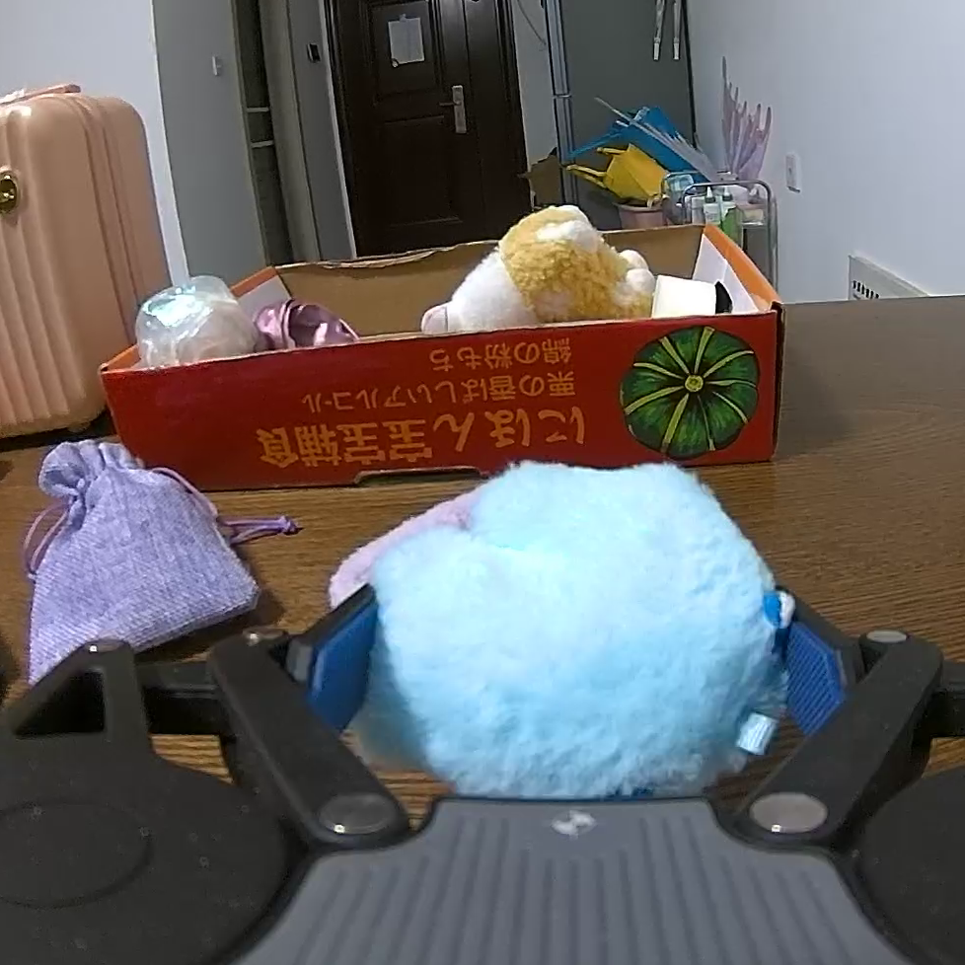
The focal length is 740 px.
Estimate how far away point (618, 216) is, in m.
2.792
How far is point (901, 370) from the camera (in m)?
0.409
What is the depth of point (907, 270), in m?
1.175
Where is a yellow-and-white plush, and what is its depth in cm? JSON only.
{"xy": [554, 274], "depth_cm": 38.9}
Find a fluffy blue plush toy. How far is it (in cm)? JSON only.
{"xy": [574, 622], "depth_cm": 11.3}
